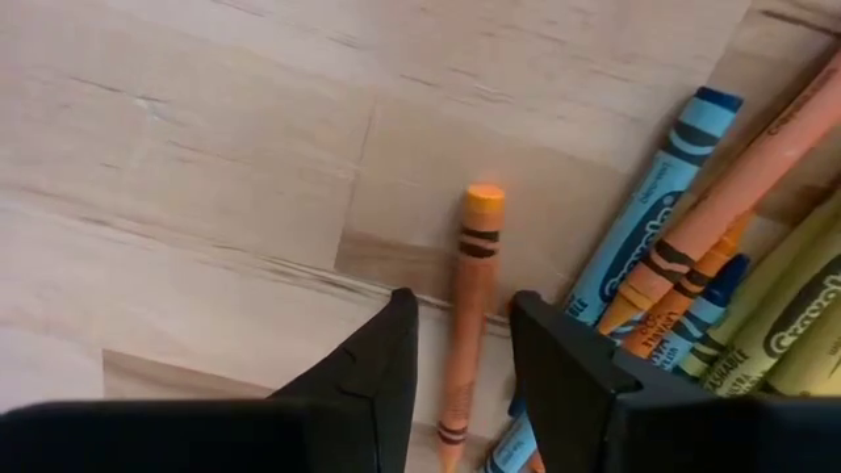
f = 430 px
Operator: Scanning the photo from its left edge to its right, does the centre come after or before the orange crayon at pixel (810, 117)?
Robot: before
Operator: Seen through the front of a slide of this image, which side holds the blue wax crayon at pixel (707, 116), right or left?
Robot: right
